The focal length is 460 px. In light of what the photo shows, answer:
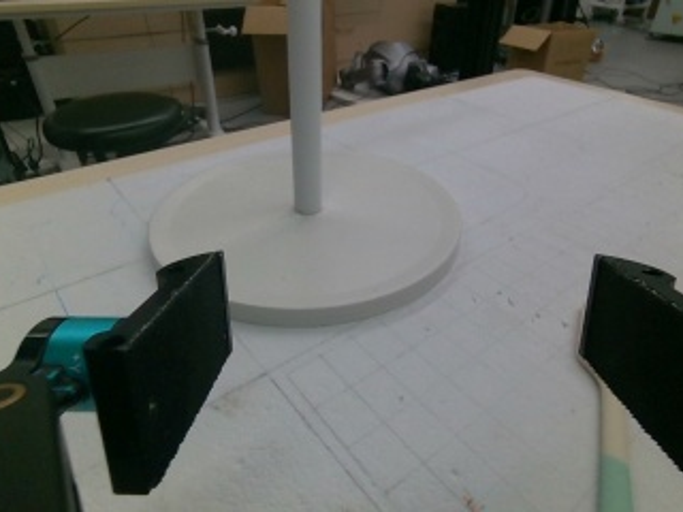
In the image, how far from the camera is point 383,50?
8.787ft

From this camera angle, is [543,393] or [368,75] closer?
[543,393]

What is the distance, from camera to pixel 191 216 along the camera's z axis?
1.057ft

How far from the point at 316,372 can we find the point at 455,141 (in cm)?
32.6

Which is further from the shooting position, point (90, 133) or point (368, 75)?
point (368, 75)

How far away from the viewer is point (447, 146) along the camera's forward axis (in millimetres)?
457

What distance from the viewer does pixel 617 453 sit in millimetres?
185

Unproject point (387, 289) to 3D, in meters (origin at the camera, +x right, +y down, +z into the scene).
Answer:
(0.026, 0.018, 0.257)

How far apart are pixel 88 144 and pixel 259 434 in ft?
3.53

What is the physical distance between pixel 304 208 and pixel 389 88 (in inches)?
100.41

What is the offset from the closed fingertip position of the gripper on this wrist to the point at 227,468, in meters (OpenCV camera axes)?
(-0.059, 0.076, 0.069)

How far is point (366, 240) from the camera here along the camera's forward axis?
0.30 meters

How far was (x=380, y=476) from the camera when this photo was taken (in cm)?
17.9

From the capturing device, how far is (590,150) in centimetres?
45.4

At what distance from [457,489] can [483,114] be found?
46.5 cm

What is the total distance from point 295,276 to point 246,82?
274.8 cm

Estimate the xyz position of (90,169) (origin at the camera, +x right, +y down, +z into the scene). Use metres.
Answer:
(-0.216, -0.075, 0.407)

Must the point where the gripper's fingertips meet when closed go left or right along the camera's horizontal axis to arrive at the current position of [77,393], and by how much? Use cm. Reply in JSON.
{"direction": "left", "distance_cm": 5.7}

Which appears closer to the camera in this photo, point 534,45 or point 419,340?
point 419,340

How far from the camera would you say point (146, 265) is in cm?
29.3

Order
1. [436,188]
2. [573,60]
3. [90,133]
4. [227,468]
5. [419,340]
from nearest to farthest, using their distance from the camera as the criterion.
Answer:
1. [227,468]
2. [419,340]
3. [436,188]
4. [90,133]
5. [573,60]

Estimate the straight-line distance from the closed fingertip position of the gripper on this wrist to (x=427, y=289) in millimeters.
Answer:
163

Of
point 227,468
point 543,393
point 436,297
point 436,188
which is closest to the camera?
point 227,468

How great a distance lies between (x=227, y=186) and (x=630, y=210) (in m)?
0.32

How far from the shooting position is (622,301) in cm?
8.8

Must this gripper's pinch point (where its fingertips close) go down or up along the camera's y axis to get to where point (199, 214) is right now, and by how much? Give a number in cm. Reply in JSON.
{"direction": "up", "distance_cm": 3.6}

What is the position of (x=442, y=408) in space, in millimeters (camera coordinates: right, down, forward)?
(45, 68, 205)
